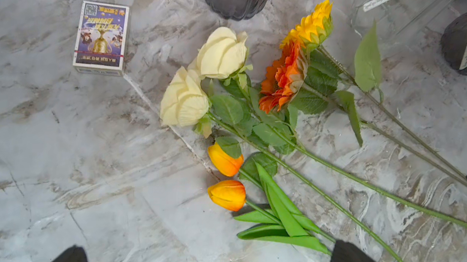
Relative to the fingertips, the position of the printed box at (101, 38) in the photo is higher.
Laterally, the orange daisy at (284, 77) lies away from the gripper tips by 9.0 cm to the right.
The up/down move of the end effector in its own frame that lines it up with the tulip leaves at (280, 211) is 15.2 cm down.
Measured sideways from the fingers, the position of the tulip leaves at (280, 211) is 8.5 cm to the right.
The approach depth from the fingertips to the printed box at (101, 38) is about 27.5 cm.
